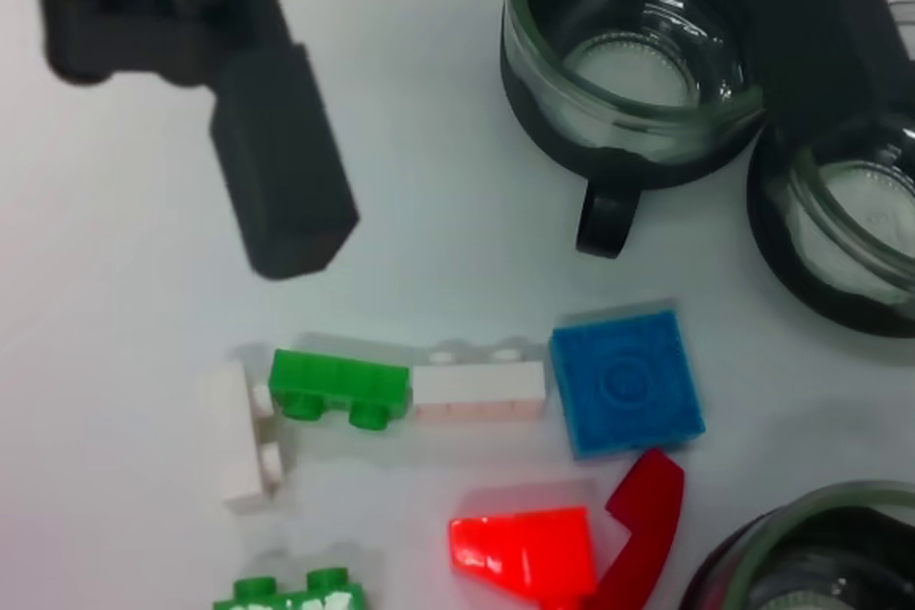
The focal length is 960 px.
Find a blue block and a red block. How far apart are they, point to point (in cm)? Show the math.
Blue block: at (626, 388), depth ≈ 23.5 cm
Red block: at (531, 555), depth ≈ 21.5 cm
Offset across the image ≈ 4.2 cm
Depth offset = 23.5 - 21.5 = 2.0 cm
Distance = sqrt(offset across the image^2 + depth offset^2) = sqrt(4.2^2 + 2.0^2) = 4.7 cm
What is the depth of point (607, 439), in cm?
23.0
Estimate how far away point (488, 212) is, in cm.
25.9
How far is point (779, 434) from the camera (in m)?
0.243
